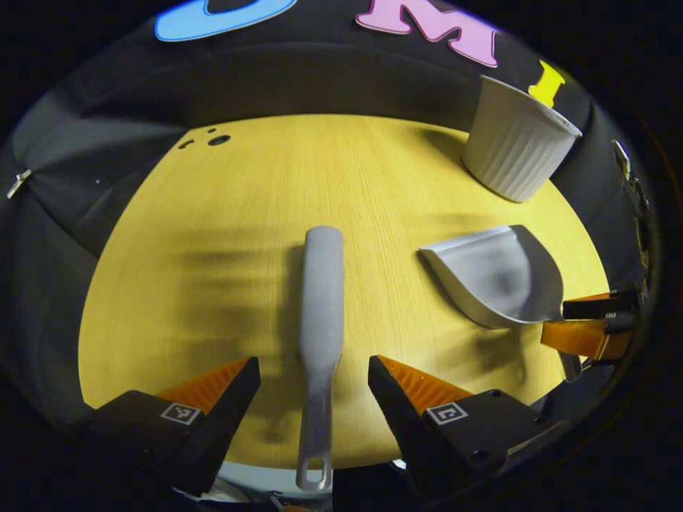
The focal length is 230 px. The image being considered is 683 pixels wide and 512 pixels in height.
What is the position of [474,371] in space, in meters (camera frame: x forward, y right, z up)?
(0.208, 0.167, -0.155)

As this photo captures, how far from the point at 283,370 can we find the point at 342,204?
26.2cm

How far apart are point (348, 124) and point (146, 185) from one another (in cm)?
50.8

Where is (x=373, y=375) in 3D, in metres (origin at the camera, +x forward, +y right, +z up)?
(0.135, 0.025, -0.092)

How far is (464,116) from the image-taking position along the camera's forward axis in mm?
473

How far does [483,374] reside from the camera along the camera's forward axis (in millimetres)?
206

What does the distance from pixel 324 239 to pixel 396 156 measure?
32.1 cm

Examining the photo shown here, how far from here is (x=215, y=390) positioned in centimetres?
8.5

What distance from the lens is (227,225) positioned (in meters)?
0.295

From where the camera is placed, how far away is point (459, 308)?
0.249 m

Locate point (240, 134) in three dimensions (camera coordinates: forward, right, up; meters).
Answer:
(0.443, -0.236, 0.342)

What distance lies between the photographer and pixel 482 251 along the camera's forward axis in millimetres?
287

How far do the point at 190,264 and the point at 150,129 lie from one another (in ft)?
1.748

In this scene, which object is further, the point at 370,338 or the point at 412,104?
the point at 412,104

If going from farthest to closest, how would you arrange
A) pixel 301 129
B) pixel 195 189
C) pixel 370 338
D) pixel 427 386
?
1. pixel 301 129
2. pixel 195 189
3. pixel 370 338
4. pixel 427 386

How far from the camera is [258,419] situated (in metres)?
0.163

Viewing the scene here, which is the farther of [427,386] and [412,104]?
[412,104]

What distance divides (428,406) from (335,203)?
0.306m

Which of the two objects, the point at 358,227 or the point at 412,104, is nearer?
the point at 358,227

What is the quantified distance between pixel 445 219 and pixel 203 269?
0.364 metres

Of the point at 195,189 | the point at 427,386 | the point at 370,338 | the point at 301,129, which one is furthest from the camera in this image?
the point at 301,129

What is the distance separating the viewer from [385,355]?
21.9 cm

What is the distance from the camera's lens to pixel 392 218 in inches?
12.69
